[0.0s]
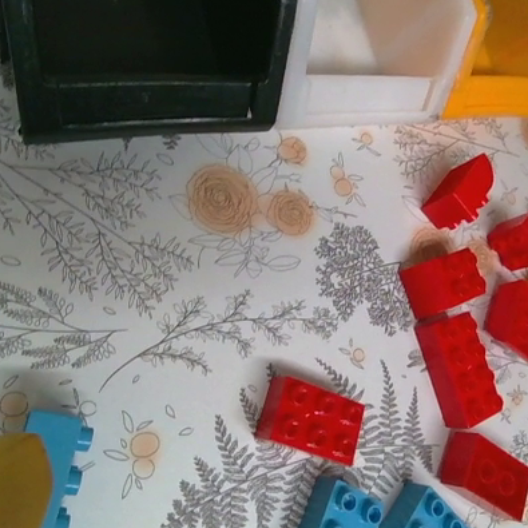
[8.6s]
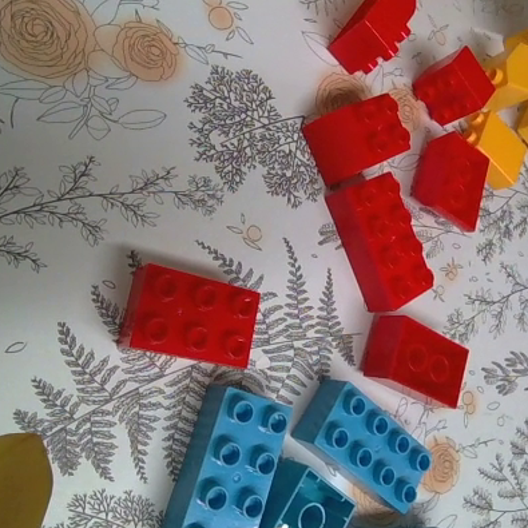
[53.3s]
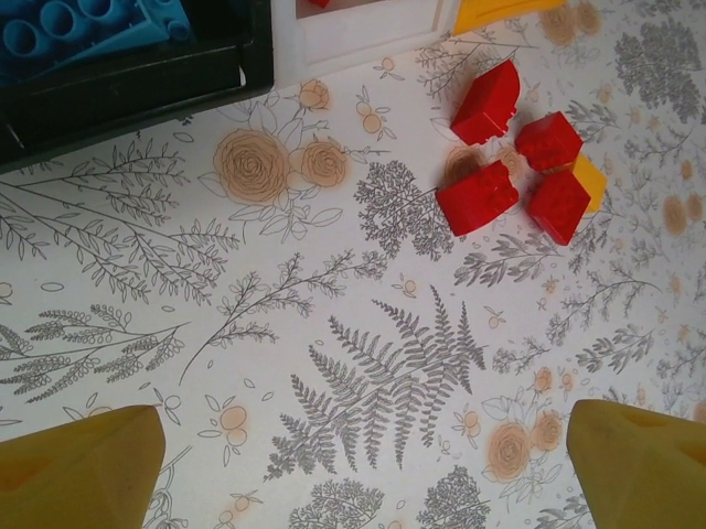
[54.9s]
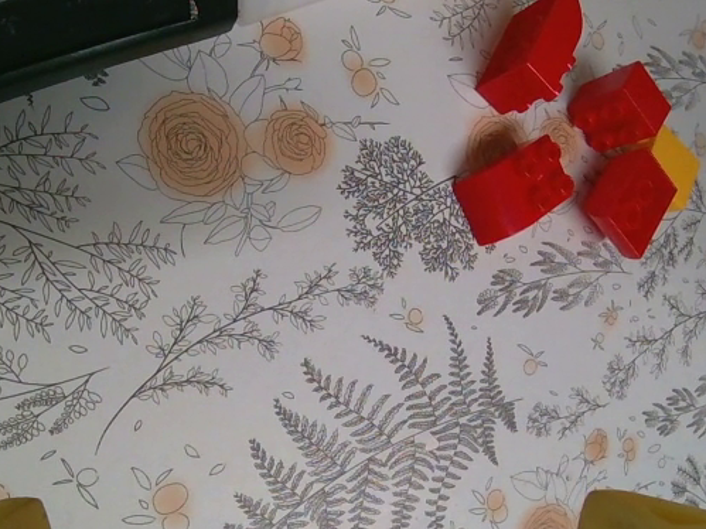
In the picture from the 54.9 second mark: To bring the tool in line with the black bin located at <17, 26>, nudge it left.
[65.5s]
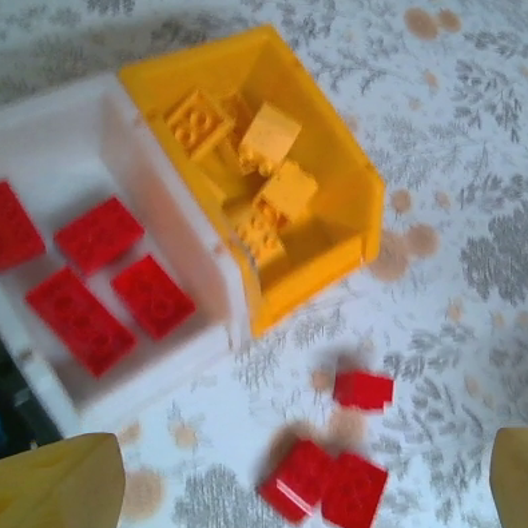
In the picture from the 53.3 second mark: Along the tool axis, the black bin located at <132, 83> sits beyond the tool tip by 11.0 cm.
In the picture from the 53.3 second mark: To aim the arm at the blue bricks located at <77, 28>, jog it 11.0 cm left and 8.3 cm up.
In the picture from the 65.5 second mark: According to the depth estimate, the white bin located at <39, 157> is 32.2 cm from the camera.
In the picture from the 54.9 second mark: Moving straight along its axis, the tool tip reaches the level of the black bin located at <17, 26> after 9.3 cm.
